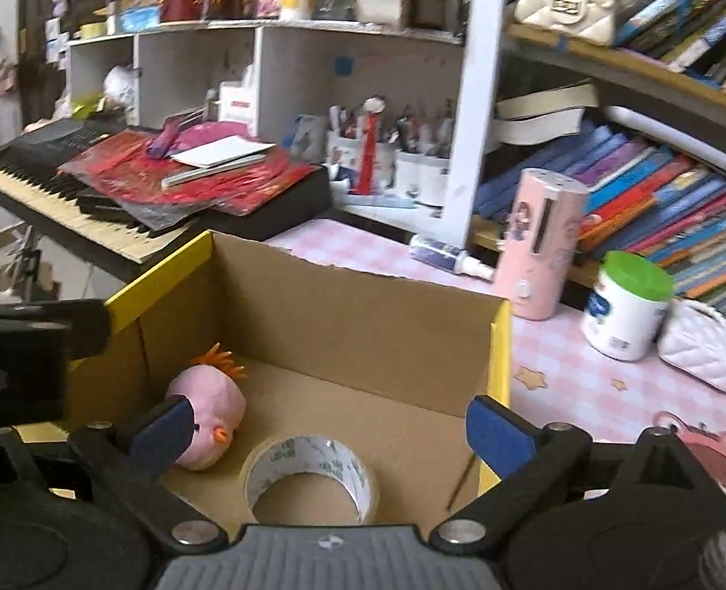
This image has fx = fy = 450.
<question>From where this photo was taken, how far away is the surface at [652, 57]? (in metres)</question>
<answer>0.439 m</answer>
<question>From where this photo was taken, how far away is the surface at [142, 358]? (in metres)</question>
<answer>0.285 m</answer>
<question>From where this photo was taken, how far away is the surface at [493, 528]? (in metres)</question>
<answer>0.058 m</answer>
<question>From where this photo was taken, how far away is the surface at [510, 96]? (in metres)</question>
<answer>0.565 m</answer>
